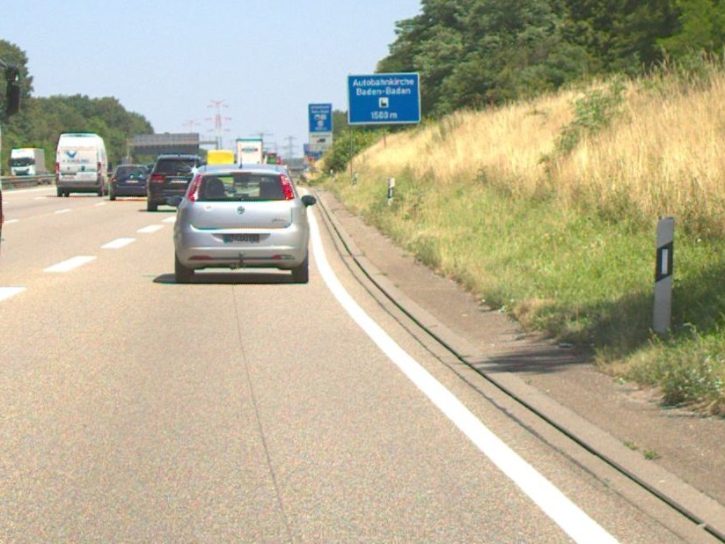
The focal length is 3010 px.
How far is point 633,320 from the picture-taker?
24.1 m

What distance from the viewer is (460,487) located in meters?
14.1

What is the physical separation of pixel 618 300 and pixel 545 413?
8269 mm

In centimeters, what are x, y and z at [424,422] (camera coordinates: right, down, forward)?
(36, 87, 1764)

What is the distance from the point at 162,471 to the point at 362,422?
10.3ft

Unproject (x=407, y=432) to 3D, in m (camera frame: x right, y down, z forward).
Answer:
(0.25, 0.89, 16.88)

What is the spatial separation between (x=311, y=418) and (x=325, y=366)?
4445mm

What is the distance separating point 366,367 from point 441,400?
305 centimetres

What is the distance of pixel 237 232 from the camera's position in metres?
35.6

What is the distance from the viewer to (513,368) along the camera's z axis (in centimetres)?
2217

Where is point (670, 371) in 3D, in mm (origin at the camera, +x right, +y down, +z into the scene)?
(1972, 632, 19460)

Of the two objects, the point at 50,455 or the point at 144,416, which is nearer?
the point at 50,455

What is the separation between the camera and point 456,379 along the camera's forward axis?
2096cm

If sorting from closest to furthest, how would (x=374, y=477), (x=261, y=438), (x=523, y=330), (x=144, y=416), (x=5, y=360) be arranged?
(x=374, y=477) → (x=261, y=438) → (x=144, y=416) → (x=5, y=360) → (x=523, y=330)

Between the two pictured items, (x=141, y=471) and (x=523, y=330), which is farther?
(x=523, y=330)

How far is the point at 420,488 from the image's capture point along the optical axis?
14.0 m

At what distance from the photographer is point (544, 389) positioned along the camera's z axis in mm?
20386

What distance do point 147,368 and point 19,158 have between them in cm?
1893

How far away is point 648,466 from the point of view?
15.3m

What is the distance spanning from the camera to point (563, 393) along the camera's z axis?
20046mm

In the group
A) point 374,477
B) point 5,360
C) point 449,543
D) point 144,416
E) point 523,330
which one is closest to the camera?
point 449,543

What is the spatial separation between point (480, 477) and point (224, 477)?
4.04 ft

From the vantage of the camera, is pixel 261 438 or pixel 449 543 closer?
pixel 449 543
